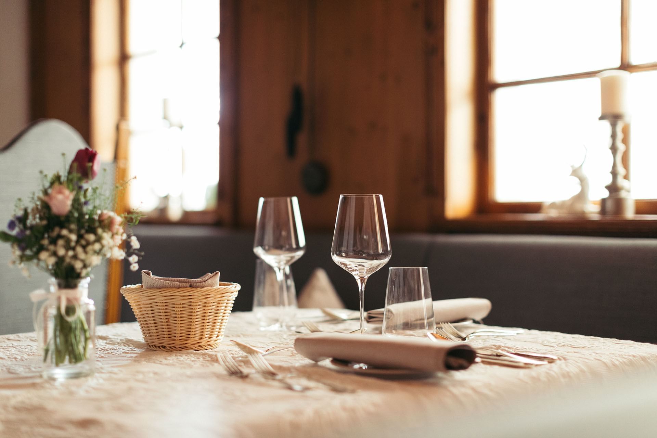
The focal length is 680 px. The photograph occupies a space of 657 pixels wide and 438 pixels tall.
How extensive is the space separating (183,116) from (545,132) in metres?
2.45

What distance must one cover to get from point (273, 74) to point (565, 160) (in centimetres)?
157

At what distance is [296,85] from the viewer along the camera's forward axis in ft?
10.7

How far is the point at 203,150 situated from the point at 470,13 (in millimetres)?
1932

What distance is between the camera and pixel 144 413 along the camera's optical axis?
0.66 meters

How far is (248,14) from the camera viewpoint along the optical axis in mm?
3578

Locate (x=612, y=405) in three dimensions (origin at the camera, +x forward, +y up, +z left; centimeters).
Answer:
(88, -24, -37)

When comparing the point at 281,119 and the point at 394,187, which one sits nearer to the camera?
the point at 394,187

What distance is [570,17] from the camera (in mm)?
2484

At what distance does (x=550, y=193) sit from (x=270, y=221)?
1590 millimetres

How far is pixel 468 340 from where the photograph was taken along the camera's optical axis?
1096mm

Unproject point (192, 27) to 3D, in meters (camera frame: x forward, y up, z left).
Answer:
(4.24, 1.20, 0.85)

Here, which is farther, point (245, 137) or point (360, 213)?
point (245, 137)

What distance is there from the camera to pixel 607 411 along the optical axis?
34.4 inches

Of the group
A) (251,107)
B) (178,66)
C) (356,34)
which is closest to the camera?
(356,34)

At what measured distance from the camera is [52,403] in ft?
2.32

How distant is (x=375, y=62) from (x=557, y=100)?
0.81 metres

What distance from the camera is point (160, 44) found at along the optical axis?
4527 millimetres

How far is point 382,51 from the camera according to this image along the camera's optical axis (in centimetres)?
291

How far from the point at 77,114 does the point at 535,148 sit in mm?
3509

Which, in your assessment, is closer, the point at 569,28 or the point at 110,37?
the point at 569,28

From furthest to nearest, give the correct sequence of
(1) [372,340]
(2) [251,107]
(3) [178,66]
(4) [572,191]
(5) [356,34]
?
(3) [178,66] > (2) [251,107] > (5) [356,34] > (4) [572,191] > (1) [372,340]

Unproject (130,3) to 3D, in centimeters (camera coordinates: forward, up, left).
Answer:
(483, 153, 141)
